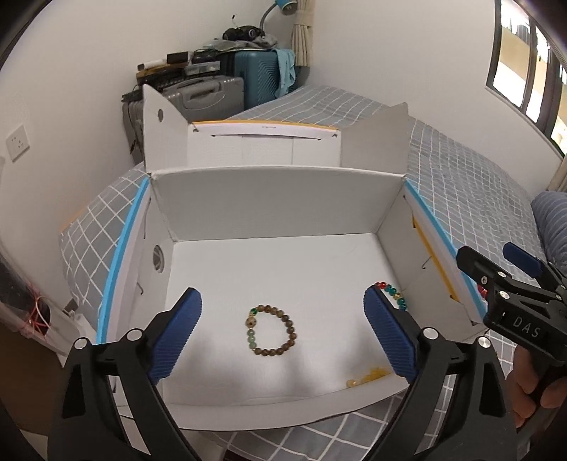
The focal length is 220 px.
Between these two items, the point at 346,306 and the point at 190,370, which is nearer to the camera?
the point at 190,370

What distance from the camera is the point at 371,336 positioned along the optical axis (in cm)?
23.2

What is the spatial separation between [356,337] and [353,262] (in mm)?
113

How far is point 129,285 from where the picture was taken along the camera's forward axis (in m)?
0.15

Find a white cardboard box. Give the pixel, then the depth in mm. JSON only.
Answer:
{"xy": [269, 199], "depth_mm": 264}

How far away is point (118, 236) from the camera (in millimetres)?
280

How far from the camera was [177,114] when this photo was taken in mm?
307

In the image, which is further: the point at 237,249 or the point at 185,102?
the point at 185,102

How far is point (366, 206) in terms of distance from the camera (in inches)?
11.75

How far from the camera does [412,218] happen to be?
0.839 feet

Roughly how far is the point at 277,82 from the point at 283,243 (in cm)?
93.3

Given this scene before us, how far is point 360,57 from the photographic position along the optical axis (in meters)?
0.81

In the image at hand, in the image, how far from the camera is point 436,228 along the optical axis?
21.2cm

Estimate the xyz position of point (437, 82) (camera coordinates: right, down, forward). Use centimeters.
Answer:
(78.0, -75.2, 67.5)

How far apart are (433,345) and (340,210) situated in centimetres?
25.1

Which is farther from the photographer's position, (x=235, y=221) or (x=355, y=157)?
(x=355, y=157)

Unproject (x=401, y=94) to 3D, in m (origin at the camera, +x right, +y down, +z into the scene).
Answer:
(0.620, -0.718, 0.836)

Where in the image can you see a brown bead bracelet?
[272,330]

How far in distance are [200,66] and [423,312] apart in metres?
0.96
